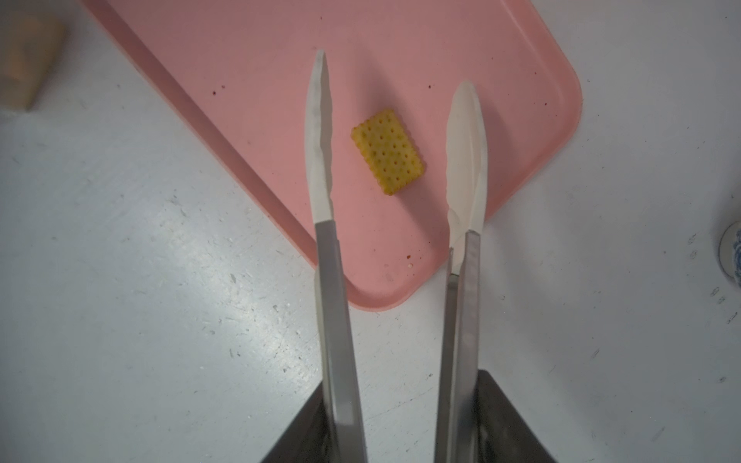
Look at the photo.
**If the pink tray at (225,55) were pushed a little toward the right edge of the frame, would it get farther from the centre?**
no

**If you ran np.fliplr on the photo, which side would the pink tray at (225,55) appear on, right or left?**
right

